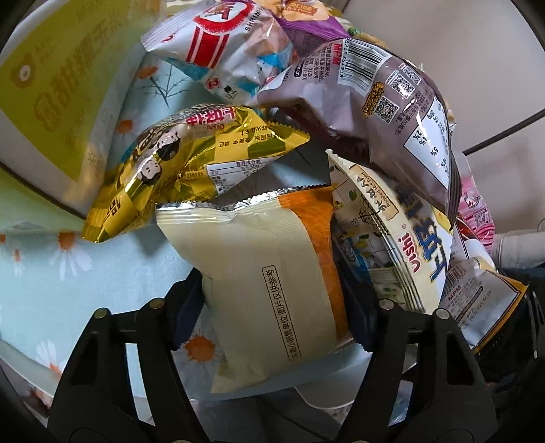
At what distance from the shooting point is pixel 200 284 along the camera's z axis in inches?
3.51

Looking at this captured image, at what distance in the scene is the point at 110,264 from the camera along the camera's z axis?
0.335 feet

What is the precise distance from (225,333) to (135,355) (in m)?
0.075

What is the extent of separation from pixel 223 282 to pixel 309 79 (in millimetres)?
98

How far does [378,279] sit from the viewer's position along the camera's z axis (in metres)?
0.084

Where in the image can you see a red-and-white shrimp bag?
[221, 44]

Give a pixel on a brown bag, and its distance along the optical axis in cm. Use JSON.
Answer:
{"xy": [391, 112], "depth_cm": 6.3}

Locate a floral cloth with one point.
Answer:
(51, 283)

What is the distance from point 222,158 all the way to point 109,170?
0.099 metres

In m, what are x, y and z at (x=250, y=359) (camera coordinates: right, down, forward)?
(-0.010, 0.067, 0.077)

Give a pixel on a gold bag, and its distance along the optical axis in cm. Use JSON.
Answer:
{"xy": [163, 170], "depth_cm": 8.4}

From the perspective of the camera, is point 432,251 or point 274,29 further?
point 274,29

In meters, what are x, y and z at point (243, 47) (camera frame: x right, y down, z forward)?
(-0.019, -0.106, 0.107)

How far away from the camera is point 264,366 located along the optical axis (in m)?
0.076

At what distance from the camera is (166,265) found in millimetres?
112

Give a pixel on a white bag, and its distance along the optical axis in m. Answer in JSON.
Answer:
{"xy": [402, 245], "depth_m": 0.072}

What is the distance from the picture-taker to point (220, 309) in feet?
0.268

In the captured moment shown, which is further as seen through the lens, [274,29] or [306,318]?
[274,29]

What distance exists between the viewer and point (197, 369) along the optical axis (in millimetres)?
95

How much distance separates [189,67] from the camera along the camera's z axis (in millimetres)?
114
